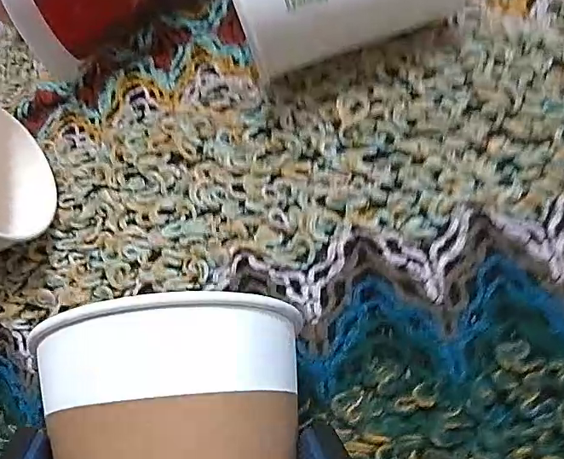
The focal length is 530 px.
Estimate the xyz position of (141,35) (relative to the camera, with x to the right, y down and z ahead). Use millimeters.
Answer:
(-64, -96, 239)

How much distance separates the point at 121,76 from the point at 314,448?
20.1cm

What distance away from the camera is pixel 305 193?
184mm

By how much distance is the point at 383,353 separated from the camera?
0.511ft

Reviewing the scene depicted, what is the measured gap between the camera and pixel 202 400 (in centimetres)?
9.5

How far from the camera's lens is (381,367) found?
154 mm

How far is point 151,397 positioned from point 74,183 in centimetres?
15.7

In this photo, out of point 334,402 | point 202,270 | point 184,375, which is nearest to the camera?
point 184,375

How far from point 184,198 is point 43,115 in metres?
0.114

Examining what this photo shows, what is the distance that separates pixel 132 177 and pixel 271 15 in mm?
94

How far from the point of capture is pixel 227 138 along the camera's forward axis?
0.684ft

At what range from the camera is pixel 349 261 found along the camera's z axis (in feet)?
0.563

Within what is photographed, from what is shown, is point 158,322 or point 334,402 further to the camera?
point 334,402

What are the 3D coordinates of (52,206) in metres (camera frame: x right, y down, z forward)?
(-0.099, -0.012, 0.215)

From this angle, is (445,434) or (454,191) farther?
(454,191)

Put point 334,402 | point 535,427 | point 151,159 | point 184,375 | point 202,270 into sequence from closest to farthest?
1. point 184,375
2. point 535,427
3. point 334,402
4. point 202,270
5. point 151,159

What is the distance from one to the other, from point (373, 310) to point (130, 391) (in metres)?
0.090

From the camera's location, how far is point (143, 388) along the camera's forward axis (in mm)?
94

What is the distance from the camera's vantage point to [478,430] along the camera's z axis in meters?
0.136

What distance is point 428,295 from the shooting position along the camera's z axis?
0.159 meters

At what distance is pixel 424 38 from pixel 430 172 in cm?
6.2

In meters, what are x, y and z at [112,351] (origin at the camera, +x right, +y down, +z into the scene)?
(-0.033, 0.023, 0.096)
